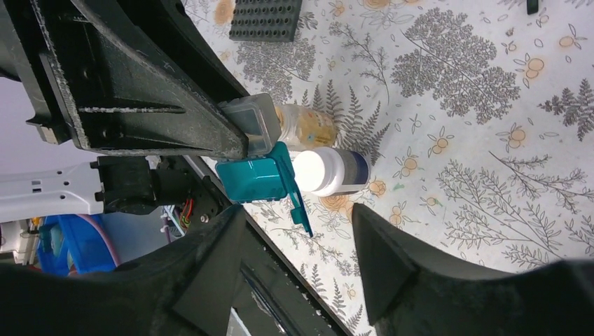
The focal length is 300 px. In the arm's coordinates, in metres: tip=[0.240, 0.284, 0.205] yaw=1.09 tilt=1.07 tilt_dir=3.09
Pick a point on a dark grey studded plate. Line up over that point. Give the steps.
Dark grey studded plate: at (265, 17)
Spot straight below the gripper: (419, 196)
Offset right in the picture ~ -0.205 m
Offset up in the picture ~ 0.254 m
Picture right, in the arm's axes = (cos(yaw), sin(yaw)) = (cos(1.09), sin(1.09)) = (0.462, 0.887)
Picture up, in the arm's axes = (-sin(yaw), cos(yaw)) = (-0.887, 0.462)
Move = offset right * picture right + offset up * picture up = -0.205 * (0.462, 0.887) + 0.254 * (-0.887, 0.462) = (-0.320, -0.064) m
Target = tip + move = (0.240, 0.284) + (-0.320, -0.064) = (-0.080, 0.220) m
Distance to move = sqrt((-0.320)**2 + (-0.064)**2) = 0.326 m
Lined up before moving (within 0.02 m)? 0.326 >= 0.02, so no
